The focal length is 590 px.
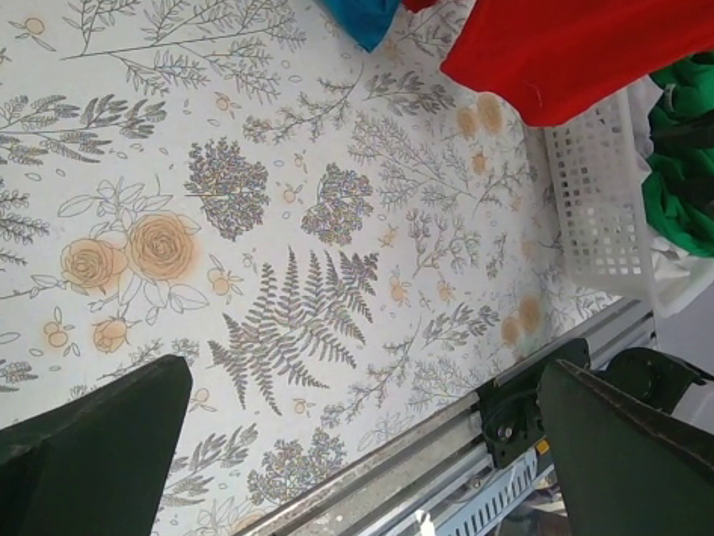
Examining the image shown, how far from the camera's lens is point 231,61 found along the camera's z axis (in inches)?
15.13

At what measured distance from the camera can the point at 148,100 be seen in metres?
0.344

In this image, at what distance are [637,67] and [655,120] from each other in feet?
1.042

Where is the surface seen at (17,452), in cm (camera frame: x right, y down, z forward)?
(-5.0, 2.7, 8.5)

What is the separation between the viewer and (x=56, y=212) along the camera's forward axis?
0.306 metres

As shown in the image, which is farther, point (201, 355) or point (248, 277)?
point (248, 277)

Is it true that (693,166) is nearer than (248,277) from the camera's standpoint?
No

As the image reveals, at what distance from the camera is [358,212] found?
448mm

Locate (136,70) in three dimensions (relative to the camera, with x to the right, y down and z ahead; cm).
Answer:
(-12.5, -11.2, 34.1)

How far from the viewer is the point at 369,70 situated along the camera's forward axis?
0.467 m

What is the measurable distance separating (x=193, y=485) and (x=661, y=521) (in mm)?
307

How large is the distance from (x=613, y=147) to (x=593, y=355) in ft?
0.846

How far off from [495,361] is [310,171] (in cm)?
26.3

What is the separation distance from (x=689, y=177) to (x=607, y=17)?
1.111 feet

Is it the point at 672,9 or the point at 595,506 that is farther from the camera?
the point at 672,9

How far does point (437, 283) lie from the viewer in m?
0.503

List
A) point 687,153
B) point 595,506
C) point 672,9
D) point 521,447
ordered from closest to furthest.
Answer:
point 595,506, point 672,9, point 521,447, point 687,153

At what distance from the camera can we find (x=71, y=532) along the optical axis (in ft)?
0.305

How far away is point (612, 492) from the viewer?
0.341 feet

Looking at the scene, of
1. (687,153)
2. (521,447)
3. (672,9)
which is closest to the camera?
(672,9)

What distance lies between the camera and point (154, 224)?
0.341 metres

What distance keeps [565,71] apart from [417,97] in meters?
0.142

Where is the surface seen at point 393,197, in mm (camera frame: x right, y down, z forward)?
(29, -56, 474)
